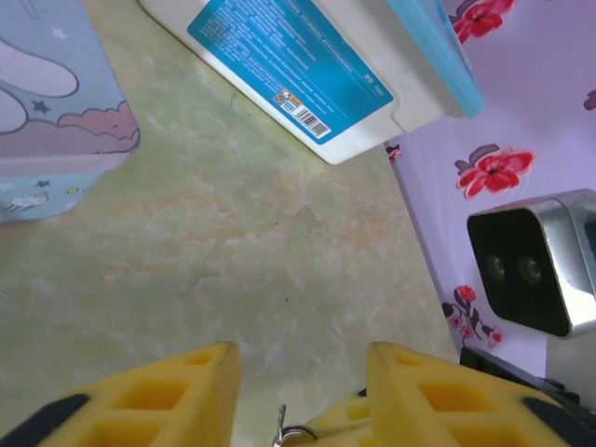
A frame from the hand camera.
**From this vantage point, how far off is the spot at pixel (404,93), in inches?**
14.1 in

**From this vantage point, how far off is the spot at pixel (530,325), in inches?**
4.7 in

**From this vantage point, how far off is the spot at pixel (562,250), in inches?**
4.1 in

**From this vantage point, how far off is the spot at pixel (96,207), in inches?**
8.6 in

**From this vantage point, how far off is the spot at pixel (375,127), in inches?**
15.7 in

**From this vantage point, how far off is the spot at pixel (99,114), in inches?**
6.2 in

